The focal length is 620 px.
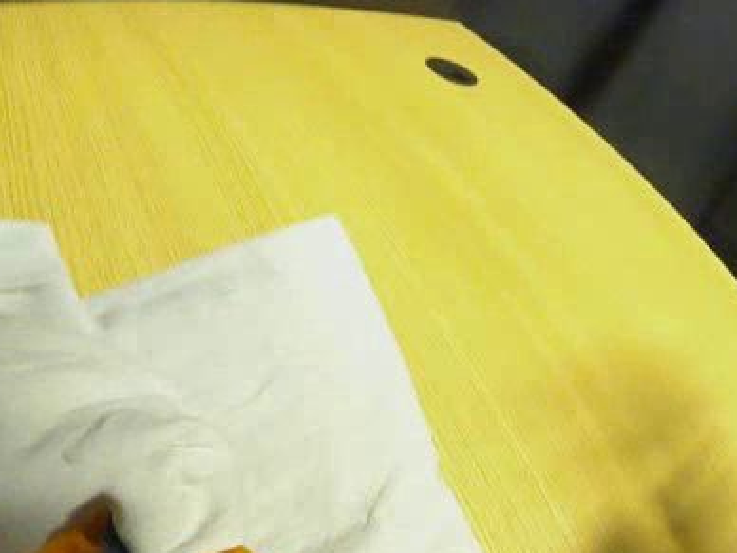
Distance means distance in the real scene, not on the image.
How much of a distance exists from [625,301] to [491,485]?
0.203m

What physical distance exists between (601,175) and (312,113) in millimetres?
276

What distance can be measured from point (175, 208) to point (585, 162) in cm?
38.7

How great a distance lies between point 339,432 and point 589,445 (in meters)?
0.151

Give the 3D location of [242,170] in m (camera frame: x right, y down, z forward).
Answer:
(-0.069, -0.068, 0.331)

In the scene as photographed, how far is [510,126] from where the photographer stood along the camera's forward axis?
0.509 m

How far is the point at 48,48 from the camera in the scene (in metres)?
0.361

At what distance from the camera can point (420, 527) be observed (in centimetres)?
19.9

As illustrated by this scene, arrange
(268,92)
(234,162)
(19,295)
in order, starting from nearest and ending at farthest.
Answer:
1. (19,295)
2. (234,162)
3. (268,92)

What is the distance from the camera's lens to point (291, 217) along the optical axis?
31.7 centimetres

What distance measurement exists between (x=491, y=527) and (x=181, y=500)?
15.0cm

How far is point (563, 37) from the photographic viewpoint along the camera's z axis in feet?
2.236

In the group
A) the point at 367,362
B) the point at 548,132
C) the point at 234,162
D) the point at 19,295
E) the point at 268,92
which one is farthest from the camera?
the point at 548,132

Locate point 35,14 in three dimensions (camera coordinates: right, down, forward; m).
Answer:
(-0.250, -0.244, 0.390)

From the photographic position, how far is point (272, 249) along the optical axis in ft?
0.865

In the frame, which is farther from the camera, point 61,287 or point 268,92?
point 268,92

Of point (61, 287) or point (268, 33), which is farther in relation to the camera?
point (268, 33)

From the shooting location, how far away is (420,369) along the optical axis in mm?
276

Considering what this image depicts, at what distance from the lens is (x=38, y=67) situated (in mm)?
339

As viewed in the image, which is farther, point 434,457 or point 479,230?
point 479,230

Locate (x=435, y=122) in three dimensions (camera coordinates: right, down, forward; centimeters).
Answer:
(5.8, -13.2, 46.0)

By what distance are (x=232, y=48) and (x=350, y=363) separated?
0.324 meters

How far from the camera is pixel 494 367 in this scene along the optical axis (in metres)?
0.298
